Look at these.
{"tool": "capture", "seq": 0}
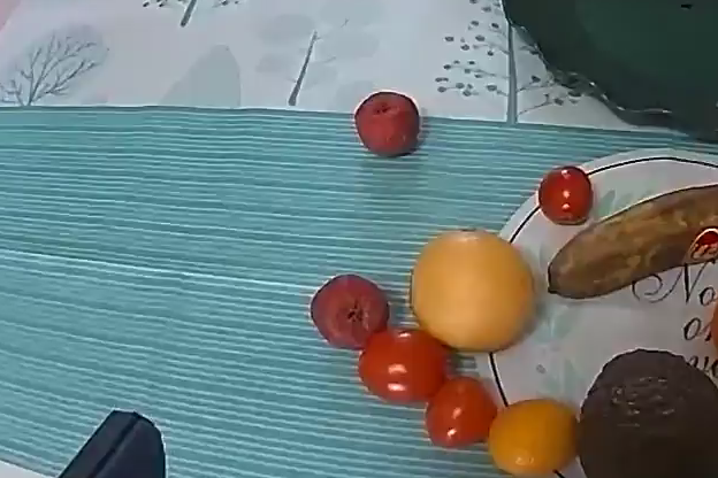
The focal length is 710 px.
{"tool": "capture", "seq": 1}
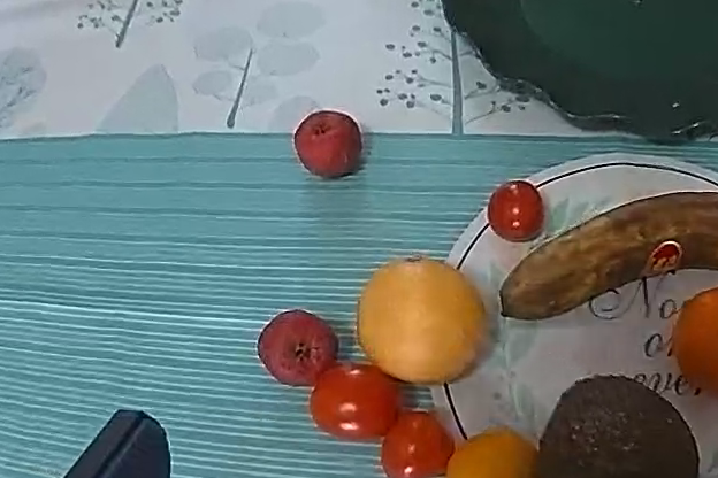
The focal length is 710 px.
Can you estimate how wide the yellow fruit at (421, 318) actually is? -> roughly 5.4 cm
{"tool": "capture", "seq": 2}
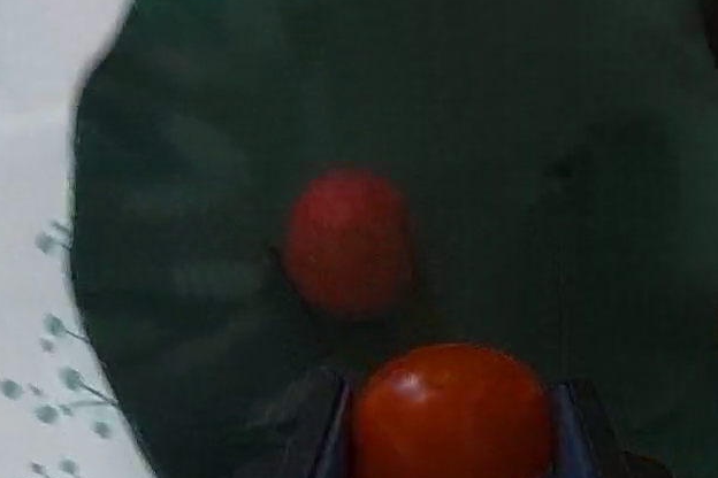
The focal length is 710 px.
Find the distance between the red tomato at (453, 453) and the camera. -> roughly 10.5 cm
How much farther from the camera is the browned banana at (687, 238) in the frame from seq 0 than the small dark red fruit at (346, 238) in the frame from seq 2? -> 16.2 cm
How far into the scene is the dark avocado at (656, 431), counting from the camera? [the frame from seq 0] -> roughly 24.4 cm
